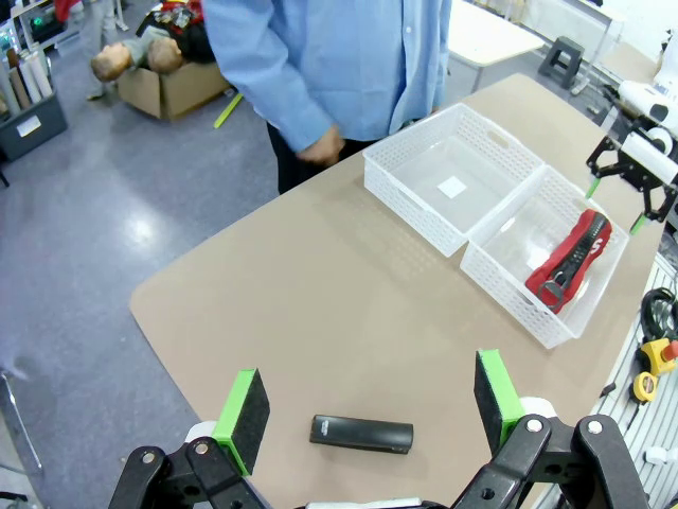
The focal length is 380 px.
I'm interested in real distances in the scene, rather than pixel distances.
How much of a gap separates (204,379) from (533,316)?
458 millimetres

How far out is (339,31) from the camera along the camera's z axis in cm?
54.8

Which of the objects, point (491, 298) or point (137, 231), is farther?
point (137, 231)

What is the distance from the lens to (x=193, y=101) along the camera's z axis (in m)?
2.065

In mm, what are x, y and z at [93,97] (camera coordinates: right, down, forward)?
(-1776, -1184, 2197)

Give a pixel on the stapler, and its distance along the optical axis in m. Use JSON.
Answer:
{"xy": [360, 433], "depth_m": 0.400}

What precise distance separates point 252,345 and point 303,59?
46.5 cm

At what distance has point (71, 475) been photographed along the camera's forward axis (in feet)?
3.364

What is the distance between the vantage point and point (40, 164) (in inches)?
73.16

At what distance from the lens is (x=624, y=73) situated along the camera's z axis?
1643 mm

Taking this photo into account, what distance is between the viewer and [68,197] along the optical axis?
67.99 inches

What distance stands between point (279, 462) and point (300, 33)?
2.056ft

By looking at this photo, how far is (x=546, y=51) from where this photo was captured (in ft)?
11.112

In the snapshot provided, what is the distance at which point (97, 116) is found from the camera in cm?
212.1

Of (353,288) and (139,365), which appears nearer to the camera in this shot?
(353,288)

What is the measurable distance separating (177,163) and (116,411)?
128.8cm

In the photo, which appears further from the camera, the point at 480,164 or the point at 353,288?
the point at 480,164

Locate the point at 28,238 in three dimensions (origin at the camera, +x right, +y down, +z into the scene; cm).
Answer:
(-166.0, -12.4, 156.6)
